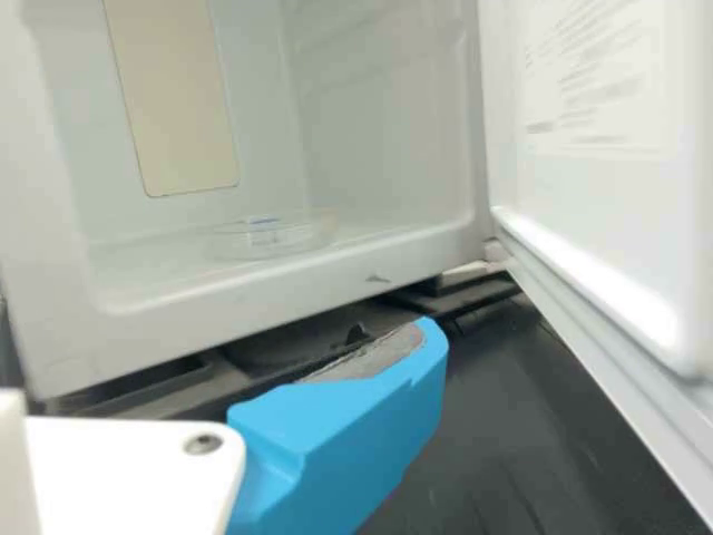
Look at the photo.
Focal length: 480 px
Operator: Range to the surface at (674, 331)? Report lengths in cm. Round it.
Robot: 12 cm.
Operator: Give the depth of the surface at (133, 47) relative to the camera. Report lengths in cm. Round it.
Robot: 48 cm.
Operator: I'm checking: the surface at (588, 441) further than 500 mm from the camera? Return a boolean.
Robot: False
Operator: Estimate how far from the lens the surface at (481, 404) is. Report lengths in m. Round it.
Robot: 0.25 m.
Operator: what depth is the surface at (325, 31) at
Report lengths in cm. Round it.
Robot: 49 cm.
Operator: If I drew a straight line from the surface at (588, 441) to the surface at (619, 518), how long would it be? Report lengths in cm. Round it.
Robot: 4 cm.
